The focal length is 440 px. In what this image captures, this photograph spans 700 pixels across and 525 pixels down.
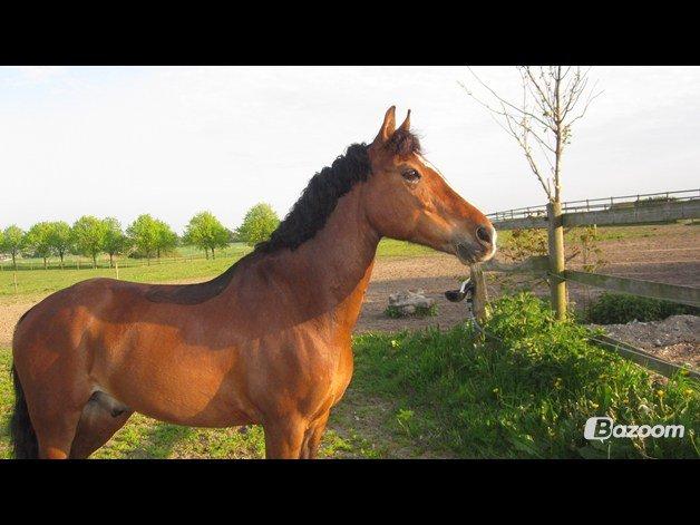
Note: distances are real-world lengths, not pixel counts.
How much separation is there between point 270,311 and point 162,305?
67 cm

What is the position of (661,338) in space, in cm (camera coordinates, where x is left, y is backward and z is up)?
(-444, -631, -108)

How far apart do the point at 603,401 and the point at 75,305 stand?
395 centimetres

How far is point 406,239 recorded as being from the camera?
270cm

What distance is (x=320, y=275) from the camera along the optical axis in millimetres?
2711

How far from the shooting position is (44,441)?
2711 mm

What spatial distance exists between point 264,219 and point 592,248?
757 inches

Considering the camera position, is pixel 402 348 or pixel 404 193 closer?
pixel 404 193

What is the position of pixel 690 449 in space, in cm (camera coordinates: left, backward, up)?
(-228, -297, -126)

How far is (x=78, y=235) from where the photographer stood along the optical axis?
56531mm

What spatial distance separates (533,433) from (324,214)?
265cm

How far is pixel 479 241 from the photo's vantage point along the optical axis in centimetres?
260

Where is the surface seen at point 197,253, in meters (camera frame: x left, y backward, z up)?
(23.67, -68.88, 1.39)

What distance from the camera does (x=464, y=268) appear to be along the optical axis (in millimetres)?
18328

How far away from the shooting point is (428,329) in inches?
301

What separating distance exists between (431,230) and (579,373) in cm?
251

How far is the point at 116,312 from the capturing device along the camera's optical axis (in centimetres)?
267

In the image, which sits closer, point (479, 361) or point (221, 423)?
point (221, 423)

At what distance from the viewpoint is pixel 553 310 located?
5375 mm

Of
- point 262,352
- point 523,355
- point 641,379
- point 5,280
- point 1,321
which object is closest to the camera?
point 262,352

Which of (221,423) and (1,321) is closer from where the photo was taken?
(221,423)

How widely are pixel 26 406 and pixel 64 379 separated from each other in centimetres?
62

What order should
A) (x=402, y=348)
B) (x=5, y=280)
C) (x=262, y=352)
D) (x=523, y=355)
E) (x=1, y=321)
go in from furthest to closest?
(x=5, y=280) > (x=1, y=321) > (x=402, y=348) > (x=523, y=355) > (x=262, y=352)
